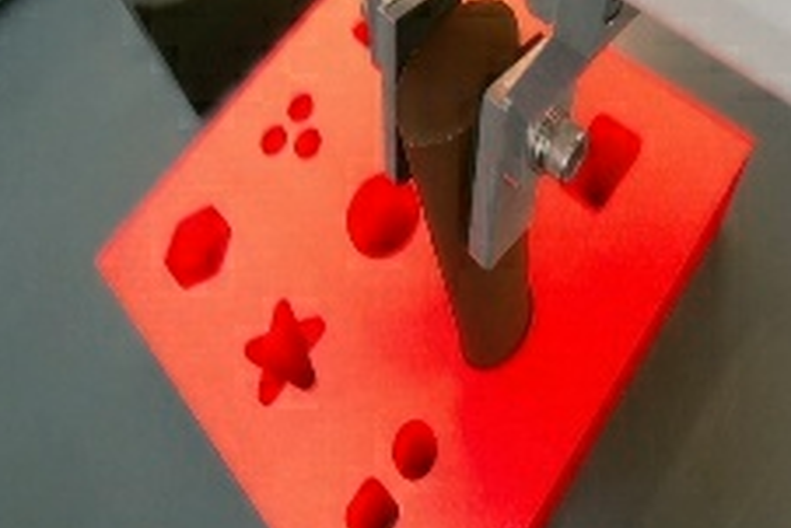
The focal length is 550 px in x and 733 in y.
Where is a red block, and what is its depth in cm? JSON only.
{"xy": [404, 480], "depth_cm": 21.5}
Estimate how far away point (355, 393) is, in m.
0.23
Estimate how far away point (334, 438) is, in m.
0.23
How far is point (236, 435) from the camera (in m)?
0.23
